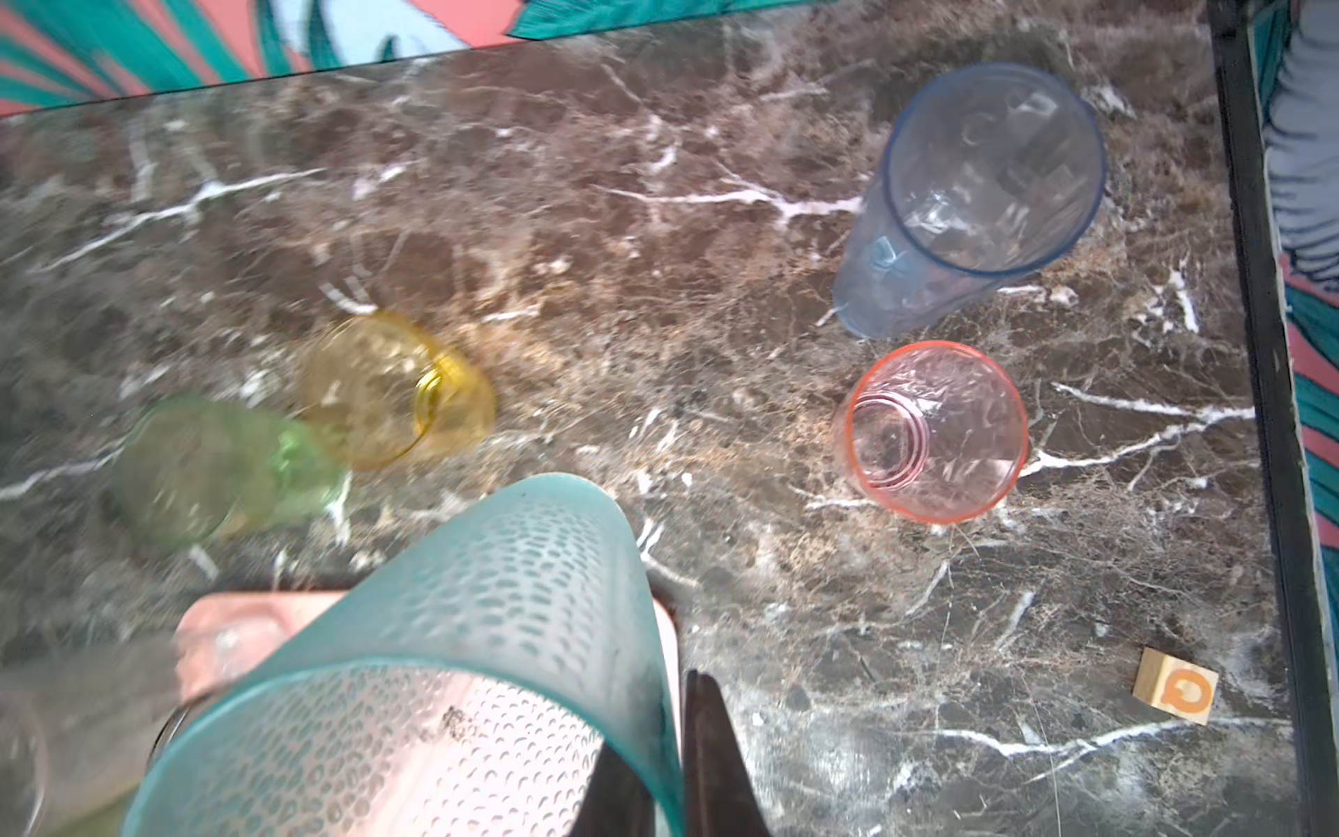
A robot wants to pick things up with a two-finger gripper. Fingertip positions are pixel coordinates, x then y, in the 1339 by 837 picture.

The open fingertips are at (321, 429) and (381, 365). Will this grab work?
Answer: No

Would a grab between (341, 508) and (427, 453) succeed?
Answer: No

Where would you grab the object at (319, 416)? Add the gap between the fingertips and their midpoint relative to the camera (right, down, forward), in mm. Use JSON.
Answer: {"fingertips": [[429, 476], [441, 322]], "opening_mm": 90, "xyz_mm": [-142, -19, 293]}

